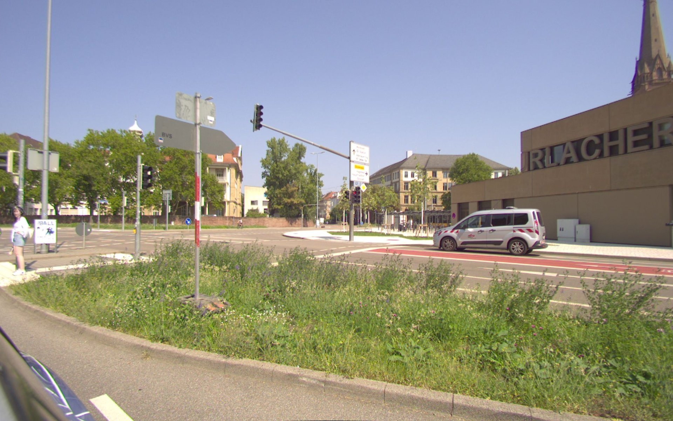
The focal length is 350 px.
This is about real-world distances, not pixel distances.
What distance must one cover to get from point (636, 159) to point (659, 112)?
7.54 ft

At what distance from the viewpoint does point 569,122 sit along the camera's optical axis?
2143 cm

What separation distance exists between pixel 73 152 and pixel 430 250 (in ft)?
257

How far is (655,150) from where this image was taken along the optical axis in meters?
16.9

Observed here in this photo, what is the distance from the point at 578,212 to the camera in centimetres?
2084

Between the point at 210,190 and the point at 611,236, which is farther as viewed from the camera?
the point at 210,190

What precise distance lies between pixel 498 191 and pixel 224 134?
26938mm

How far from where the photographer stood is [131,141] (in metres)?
67.2

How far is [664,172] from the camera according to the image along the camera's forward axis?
54.2 ft

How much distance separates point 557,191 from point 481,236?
11821 millimetres

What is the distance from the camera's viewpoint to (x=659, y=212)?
16707mm

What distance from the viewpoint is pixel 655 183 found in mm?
16889

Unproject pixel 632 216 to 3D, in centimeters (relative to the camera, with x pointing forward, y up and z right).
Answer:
(1789, -38, 1542)

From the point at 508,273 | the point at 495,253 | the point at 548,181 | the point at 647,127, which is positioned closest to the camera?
the point at 508,273

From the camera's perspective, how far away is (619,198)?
18536 mm

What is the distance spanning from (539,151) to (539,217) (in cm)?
1285

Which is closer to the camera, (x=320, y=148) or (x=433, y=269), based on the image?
(x=433, y=269)

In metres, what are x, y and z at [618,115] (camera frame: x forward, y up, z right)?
(18.59, 4.84, 15.25)

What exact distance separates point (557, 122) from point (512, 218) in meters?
12.9

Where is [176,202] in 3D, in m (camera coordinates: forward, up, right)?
(73.12, 1.33, -32.42)

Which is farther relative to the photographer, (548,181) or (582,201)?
(548,181)

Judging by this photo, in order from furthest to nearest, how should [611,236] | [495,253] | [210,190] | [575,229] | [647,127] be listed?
[210,190], [575,229], [611,236], [647,127], [495,253]

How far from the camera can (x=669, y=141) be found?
1720cm
